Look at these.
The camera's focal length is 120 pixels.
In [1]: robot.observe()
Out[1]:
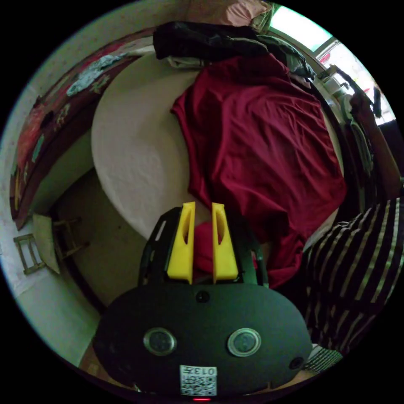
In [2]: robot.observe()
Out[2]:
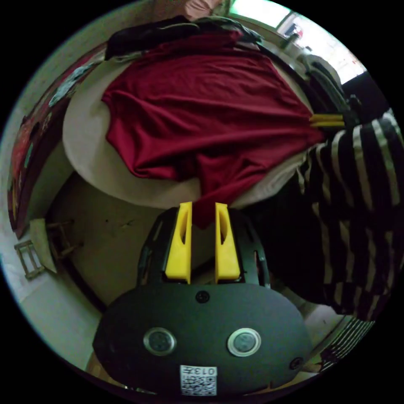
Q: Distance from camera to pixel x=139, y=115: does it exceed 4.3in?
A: yes
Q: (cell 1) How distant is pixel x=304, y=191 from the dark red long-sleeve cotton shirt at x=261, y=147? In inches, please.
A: 6.1
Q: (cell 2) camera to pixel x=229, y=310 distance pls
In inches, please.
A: 1.6
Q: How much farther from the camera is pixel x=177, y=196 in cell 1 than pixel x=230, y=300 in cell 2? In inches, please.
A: 5.8
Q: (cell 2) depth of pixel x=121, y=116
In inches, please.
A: 6.8
